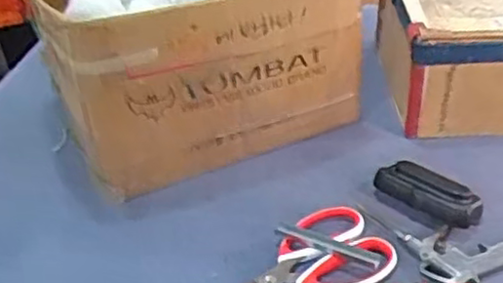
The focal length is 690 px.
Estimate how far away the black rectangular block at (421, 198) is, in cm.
68.3
